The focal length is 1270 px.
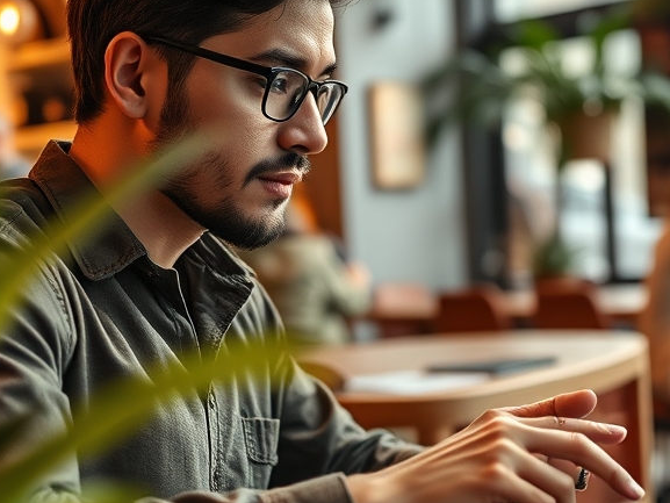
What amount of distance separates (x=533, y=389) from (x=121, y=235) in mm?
1275

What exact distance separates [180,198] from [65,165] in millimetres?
129

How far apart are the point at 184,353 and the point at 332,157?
20.4 ft

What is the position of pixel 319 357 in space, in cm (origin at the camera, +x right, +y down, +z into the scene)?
(-4, 26, 312)

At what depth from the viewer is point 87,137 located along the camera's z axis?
60.3 inches

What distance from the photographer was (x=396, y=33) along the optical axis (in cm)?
793

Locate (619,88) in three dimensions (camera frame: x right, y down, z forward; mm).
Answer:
(1573, -900, 6983)

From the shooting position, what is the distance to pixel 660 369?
4.57m

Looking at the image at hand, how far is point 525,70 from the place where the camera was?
7.40m

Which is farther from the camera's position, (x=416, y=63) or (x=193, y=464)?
(x=416, y=63)

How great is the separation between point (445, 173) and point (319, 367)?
19.9ft

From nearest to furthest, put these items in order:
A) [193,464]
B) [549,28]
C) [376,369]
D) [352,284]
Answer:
[193,464]
[376,369]
[352,284]
[549,28]

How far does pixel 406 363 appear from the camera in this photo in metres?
3.04

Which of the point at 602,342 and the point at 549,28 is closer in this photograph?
the point at 602,342

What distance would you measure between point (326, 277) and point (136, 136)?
3732 millimetres

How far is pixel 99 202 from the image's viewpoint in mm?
469

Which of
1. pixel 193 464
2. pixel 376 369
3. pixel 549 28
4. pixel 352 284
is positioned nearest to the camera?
pixel 193 464

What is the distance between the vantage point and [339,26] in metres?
7.55

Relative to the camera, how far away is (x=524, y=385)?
2.46 meters

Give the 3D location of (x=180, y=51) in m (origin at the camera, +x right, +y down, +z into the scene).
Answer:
(-0.17, -0.22, 1.45)

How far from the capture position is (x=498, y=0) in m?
8.16

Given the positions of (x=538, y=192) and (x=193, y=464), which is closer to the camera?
(x=193, y=464)

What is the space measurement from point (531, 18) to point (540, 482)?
23.7 feet
